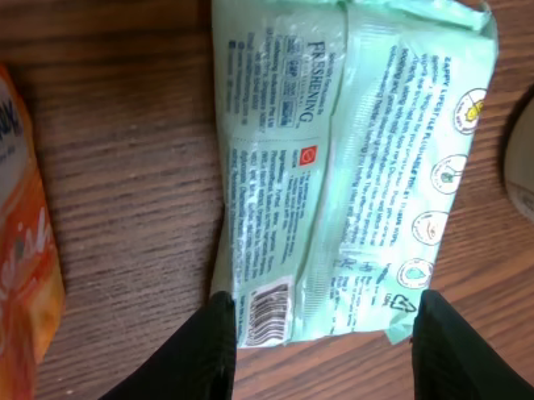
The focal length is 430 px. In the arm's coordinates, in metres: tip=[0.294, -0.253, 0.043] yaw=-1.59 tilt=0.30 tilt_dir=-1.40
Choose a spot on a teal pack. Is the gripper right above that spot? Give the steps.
Teal pack: at (354, 59)
Where the gripper would land: (284, 241)
Error right in the image ≈ 0.017 m
Error up in the image ≈ 0.051 m
Image right, in the arm's axes = (cos(yaw), sin(yaw)) = (cos(-1.59), sin(-1.59)) = (-0.019, -1.000)
Image up, in the arm's axes = (-sin(yaw), cos(yaw)) = (1.000, -0.019)
Move = error right × image right + error up × image up = 0.017 × (-0.019, -1.000) + 0.051 × (1.000, -0.019) = (0.051, -0.018) m
New position = tip + move = (0.294, -0.253) + (0.051, -0.018) = (0.345, -0.271) m
Distance to move = √(0.051² + (-0.018)²) = 0.054 m
Lined up (within 0.02 m)? 0.054 ≥ 0.02, so no
